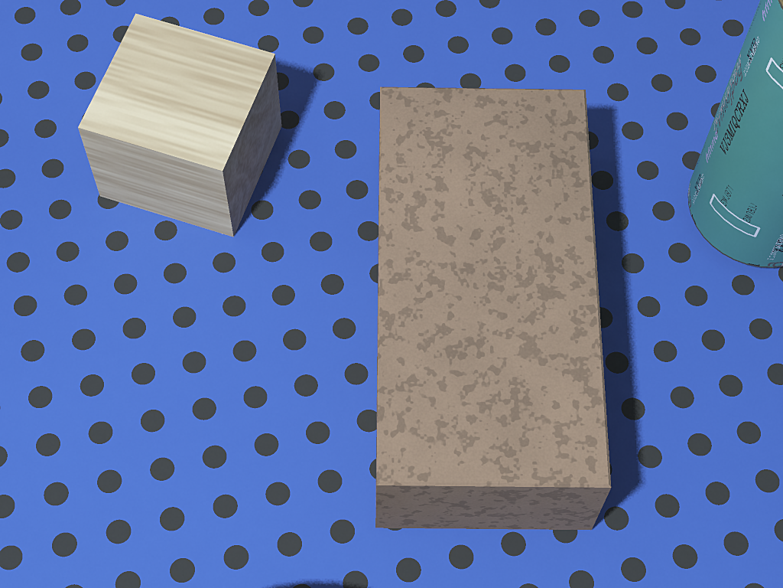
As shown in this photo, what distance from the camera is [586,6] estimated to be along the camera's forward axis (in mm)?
578

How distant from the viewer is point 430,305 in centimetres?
47.0

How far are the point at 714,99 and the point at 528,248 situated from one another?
0.415ft

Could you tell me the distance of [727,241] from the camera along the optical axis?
517mm

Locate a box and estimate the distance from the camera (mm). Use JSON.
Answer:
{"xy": [488, 312], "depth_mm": 469}

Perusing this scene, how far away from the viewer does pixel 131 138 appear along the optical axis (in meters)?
0.493

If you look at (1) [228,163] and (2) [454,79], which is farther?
(2) [454,79]

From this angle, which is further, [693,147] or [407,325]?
[693,147]

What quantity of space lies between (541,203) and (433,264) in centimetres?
4.3

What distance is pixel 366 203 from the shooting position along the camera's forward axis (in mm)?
537

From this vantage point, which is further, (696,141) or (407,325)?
(696,141)

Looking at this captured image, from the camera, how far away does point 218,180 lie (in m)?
0.495

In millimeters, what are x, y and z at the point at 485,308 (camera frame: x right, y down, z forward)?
(30, 4, 470)

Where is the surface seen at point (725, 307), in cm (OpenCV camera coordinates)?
(11.8, 0.5, 52.1)

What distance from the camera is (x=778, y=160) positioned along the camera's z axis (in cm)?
46.5

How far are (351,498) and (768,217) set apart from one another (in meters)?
0.168

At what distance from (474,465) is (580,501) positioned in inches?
1.46

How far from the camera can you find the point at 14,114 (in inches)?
21.70
